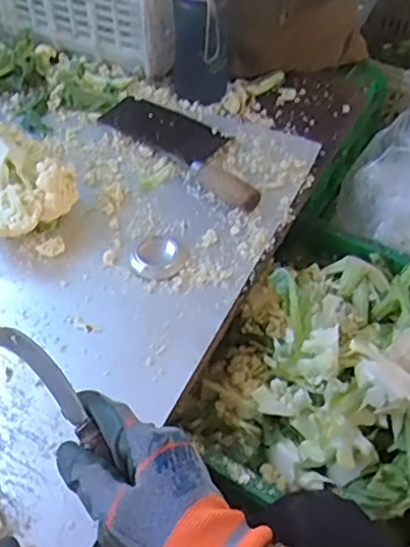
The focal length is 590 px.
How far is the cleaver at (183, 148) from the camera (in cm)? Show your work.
Edge pixels: (117, 103), (260, 198)
Real size: about 22.5 cm
Size in the image = sqrt((260 - 117)^2 + (198 - 103)^2) = 172 px
Distance = focal length * real size / size in the image = 590 * 22.5 / 172 = 77.2 cm
